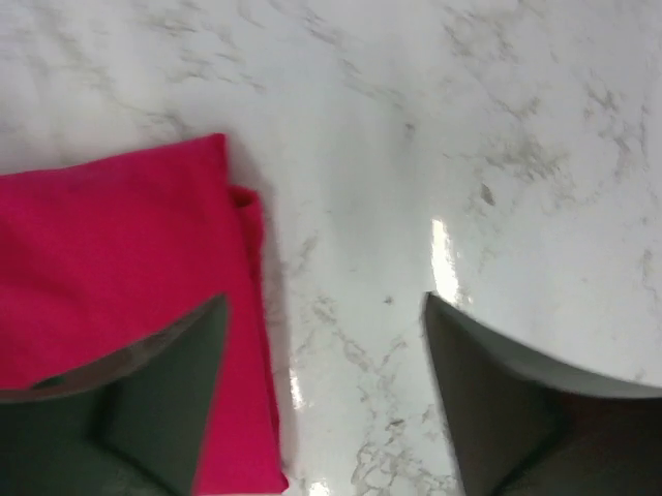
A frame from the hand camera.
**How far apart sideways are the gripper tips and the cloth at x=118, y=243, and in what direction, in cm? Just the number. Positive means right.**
-11

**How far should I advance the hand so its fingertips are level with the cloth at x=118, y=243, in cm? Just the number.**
6

